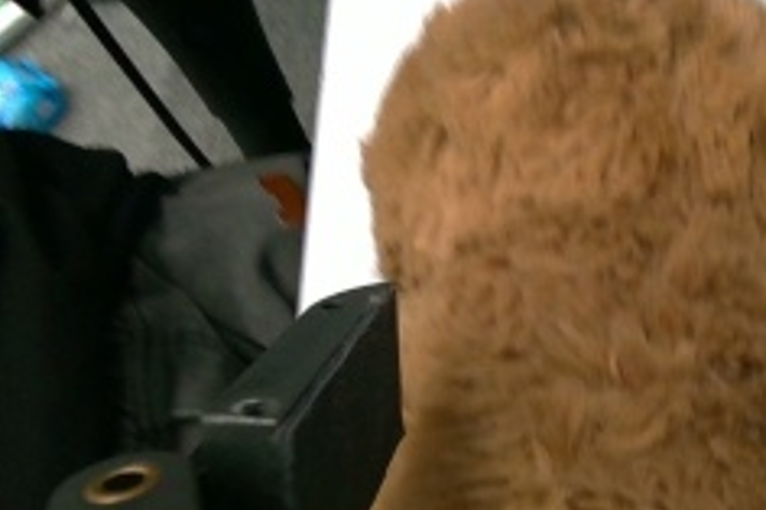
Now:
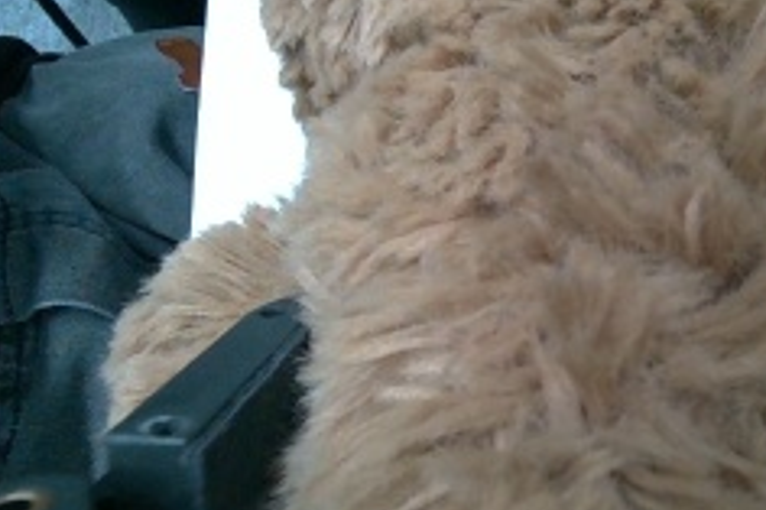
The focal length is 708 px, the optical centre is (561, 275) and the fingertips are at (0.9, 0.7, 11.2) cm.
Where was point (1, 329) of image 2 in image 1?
[142, 433]
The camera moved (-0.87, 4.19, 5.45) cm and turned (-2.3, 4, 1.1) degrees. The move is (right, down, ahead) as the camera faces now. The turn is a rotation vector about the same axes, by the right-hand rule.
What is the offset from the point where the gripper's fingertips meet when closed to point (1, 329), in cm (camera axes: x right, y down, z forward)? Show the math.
Match in image 1: (142, 433)
Lens distortion: small
Corrected for the turn = (142, 433) rotated by (2.3, -4, -1.1) degrees = (79, 419)
Shift in y = 419 - 329 = 90 px
Pixels from centre = 419 - 275 = 144 px
Depth = (focal length * move down - pixels from centre * move ahead) / shift = (708 * 4.19 - 144 * 5.45) / 90 = (2966.52 - 784.8) / 90 = 2181.72 / 90 = 24.2 cm
Right of the camera ~ -19.4 cm
Down from the camera ~ 1.9 cm
Offset = (right, down, depth) - fingertips = (-19.4, 1.9, 24.2) - (0.9, 0.7, 11.2) = (-20.3, 1.2, 13.0) cm
Between the fingers? no
